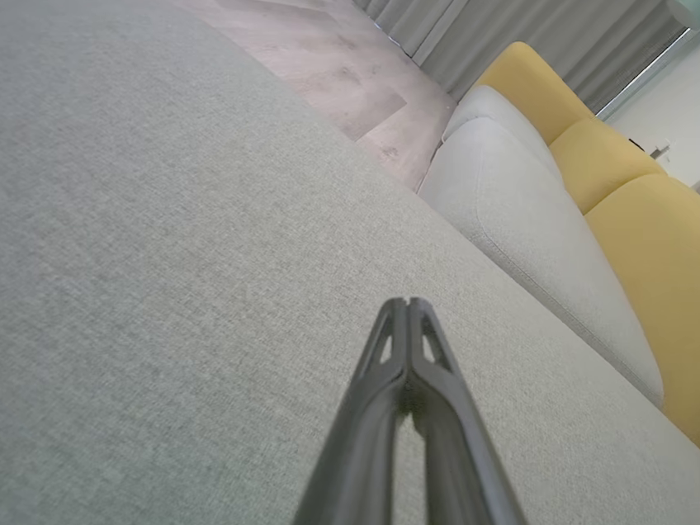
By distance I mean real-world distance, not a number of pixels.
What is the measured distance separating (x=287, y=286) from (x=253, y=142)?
0.409 feet

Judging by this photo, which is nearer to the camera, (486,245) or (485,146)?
(486,245)

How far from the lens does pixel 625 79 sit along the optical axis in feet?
9.723

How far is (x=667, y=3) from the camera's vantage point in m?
2.415

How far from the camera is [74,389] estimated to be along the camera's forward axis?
0.451ft

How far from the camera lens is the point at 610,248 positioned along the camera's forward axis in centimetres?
123.2

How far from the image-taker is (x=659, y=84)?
2499mm

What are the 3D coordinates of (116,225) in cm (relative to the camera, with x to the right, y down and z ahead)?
(-9.8, -1.5, 18.3)

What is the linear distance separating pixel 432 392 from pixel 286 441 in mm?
109

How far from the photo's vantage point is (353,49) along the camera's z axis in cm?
229.8

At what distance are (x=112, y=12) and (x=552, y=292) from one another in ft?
2.079

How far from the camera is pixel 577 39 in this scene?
2.952m

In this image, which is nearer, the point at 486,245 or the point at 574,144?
the point at 486,245

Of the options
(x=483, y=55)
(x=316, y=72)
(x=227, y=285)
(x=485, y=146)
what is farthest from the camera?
(x=483, y=55)

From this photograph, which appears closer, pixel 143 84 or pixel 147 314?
pixel 147 314

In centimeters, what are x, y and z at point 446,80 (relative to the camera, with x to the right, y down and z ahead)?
(81.6, -153.5, 336.7)

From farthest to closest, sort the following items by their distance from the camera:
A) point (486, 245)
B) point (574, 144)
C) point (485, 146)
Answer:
point (574, 144)
point (485, 146)
point (486, 245)

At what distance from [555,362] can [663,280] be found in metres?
0.871

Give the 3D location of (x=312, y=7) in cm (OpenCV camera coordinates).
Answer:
(-20.2, -140.9, 229.5)

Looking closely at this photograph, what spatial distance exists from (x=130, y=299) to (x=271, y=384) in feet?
0.209

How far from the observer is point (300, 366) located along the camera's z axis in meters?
0.186

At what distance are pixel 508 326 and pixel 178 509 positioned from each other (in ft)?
0.892

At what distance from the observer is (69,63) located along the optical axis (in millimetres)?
239
